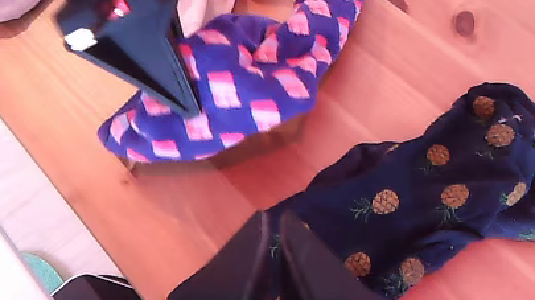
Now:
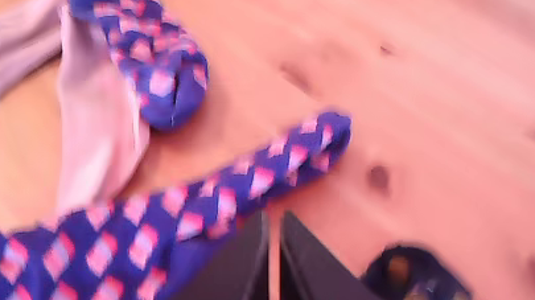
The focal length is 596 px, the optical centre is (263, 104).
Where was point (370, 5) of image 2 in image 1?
out of view
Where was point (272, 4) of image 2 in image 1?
out of view
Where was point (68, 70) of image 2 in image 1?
out of view
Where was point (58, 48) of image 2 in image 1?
out of view
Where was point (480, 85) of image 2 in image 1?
out of view
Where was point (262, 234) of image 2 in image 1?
on the gripper
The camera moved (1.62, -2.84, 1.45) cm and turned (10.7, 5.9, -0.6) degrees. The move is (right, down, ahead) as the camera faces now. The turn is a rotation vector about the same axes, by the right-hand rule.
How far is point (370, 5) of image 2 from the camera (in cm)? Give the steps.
Same point in image 1: out of view, so can't triangulate
Depth by eye ≈ 57.6 cm
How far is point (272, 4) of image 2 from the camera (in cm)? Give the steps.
Same point in image 1: out of view, so can't triangulate
Depth by eye ≈ 57.4 cm
